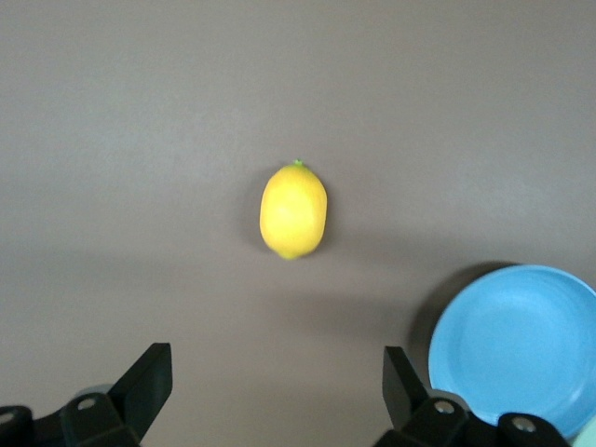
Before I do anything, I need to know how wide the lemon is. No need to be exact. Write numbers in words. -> Six centimetres
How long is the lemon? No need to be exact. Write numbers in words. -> Nine centimetres
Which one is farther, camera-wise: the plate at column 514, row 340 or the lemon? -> The plate
